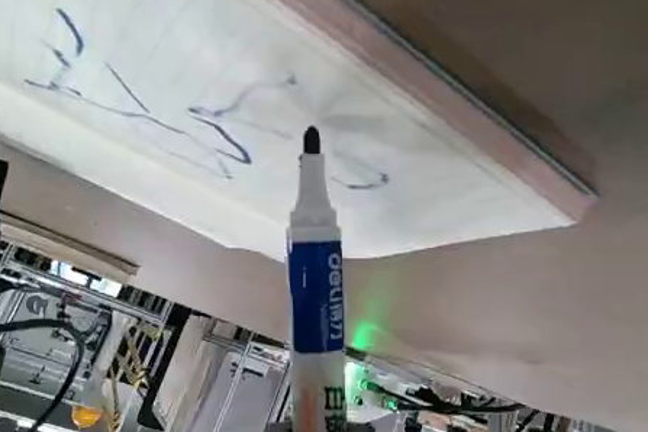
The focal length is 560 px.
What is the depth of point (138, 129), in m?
0.199
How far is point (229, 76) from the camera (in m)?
0.142
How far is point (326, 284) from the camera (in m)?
0.127
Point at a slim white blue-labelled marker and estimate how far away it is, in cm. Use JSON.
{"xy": [316, 268], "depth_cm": 12.6}
